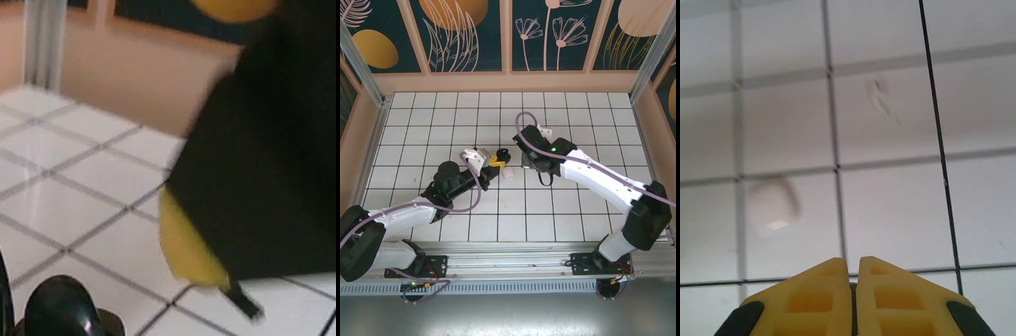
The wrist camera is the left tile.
The real-world distance between point <220, 153> and point <9, 3> is approximately 69.5 centimeters.
Looking through the camera, point <9, 3> is about 77.5 centimeters away.
In this image, the depth of point <134, 224> is roughly 53.1 centimeters.
